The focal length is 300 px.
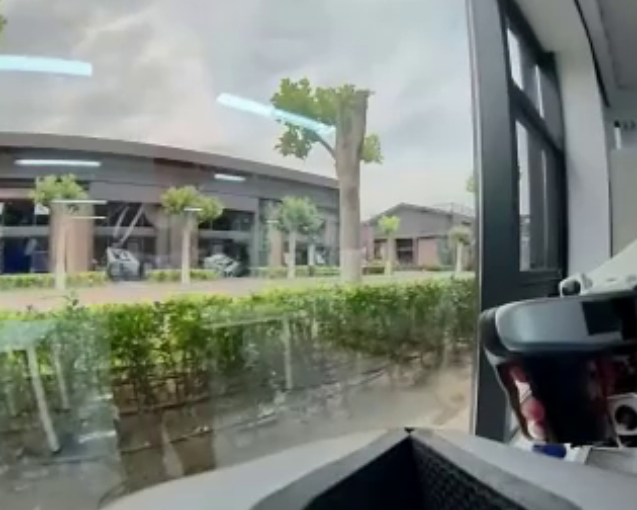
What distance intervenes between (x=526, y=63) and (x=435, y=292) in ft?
4.576

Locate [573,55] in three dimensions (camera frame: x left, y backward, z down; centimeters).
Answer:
(-136.5, -121.5, -122.4)

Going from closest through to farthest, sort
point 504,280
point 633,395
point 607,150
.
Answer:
point 633,395 < point 504,280 < point 607,150

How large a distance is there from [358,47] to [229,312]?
0.709 m

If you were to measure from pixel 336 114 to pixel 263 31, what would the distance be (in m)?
0.248

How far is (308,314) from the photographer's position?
690mm

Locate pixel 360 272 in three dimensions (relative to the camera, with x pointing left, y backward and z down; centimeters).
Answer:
(-10.2, -74.3, 4.1)

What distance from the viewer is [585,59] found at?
1.165 metres

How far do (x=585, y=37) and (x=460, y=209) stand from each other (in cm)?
147.1

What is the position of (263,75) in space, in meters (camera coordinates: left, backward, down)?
(0.129, -0.632, -0.380)

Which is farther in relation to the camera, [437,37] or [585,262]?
[585,262]

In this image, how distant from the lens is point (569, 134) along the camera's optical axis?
127.2 centimetres

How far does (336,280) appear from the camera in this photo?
2.353 ft

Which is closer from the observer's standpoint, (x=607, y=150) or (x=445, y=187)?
(x=445, y=187)

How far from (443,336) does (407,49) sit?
0.876 meters

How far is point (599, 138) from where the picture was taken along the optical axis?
1.145 metres

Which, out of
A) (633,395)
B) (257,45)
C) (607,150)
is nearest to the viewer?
(633,395)

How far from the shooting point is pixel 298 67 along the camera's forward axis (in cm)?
66.3

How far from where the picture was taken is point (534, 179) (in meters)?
1.170

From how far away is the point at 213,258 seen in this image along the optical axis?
608 millimetres

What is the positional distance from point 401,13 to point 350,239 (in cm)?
70.8

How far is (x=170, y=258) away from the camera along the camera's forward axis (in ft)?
1.881

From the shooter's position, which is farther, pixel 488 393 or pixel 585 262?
pixel 585 262
